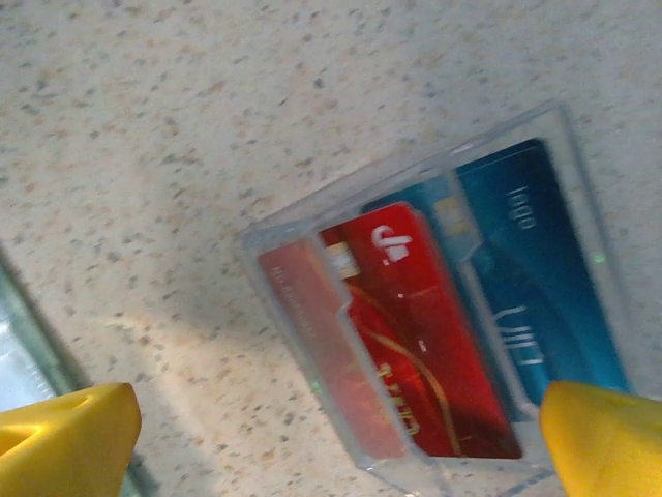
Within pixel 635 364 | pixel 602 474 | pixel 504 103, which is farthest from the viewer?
pixel 635 364

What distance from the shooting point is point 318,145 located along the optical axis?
0.143 m

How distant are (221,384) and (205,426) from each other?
16mm

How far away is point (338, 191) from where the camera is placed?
147mm

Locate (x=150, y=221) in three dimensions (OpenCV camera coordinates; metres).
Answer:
(-0.059, -0.010, 0.130)

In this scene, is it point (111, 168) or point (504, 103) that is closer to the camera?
point (111, 168)

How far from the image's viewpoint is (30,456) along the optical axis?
0.063 metres

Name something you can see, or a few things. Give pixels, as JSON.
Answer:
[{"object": "clear plastic sleeve", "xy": [300, 311]}, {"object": "red credit card", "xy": [424, 343]}]

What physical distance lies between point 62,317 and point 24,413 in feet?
0.189

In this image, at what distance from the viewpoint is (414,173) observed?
0.500 ft

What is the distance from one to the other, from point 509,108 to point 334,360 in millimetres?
123

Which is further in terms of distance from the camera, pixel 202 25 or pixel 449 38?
pixel 449 38

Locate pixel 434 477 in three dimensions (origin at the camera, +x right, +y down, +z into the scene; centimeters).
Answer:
(4.4, 9.6, 17.1)

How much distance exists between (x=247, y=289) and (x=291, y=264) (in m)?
0.018

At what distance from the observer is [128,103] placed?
125 mm

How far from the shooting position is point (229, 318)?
0.140 meters

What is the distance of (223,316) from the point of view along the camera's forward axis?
0.140 meters

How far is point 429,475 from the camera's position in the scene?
0.558 ft
